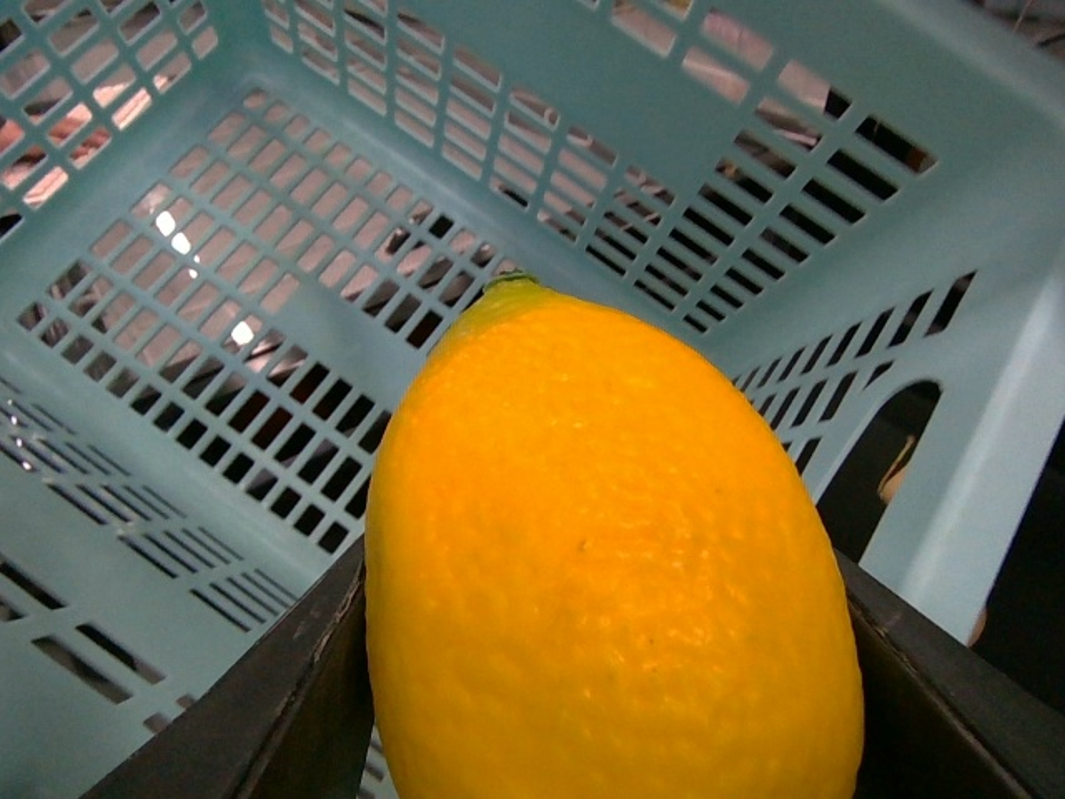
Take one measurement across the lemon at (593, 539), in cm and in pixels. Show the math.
Physical size ≈ 5.3 cm
Opposite edges: (366, 539), (827, 539)
Size in the image = 827 - 366 = 461 px
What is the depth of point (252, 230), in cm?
34.4
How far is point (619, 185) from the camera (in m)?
0.295
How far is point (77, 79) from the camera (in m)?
0.285
